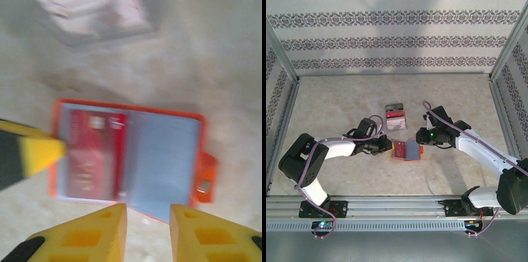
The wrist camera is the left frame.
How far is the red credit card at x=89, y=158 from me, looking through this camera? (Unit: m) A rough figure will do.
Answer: 0.21
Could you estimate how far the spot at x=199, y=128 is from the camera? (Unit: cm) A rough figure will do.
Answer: 18
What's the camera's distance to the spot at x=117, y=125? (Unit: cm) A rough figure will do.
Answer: 20
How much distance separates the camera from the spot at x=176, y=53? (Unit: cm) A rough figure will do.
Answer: 19
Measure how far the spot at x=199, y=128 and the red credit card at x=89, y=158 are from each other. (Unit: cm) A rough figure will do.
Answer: 11
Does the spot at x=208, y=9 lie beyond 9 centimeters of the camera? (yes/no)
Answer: Yes.
